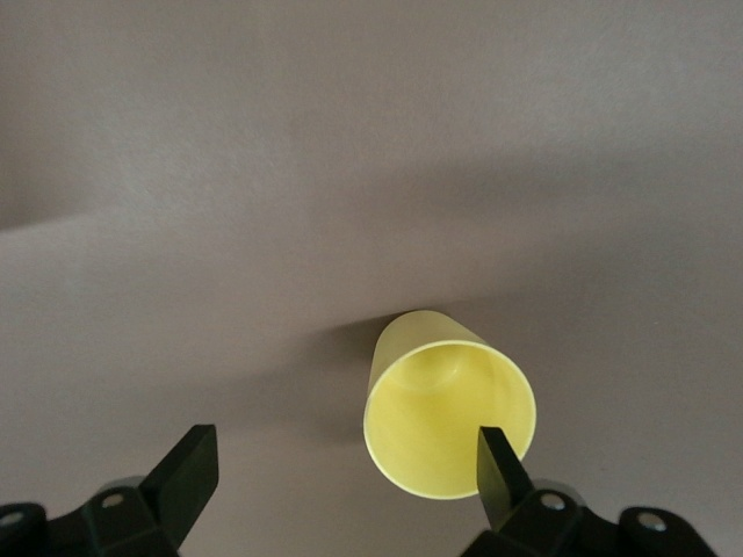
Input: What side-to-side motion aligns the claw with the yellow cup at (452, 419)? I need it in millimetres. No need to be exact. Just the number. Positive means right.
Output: 53
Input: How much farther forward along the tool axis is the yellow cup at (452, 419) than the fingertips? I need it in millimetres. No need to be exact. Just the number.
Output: 84
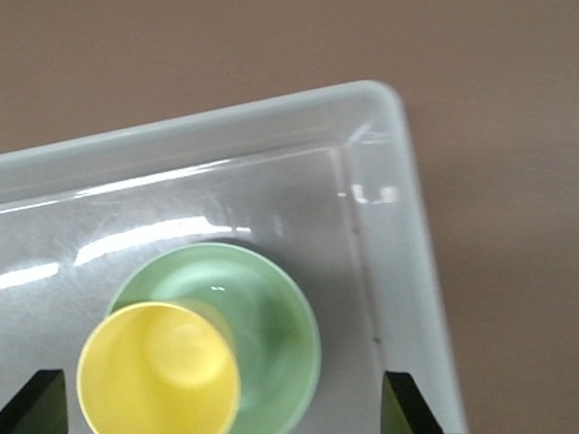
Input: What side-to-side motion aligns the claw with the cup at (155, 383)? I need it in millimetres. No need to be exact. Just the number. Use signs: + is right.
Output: -50
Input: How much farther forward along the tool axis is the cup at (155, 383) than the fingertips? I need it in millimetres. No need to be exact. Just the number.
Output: 148
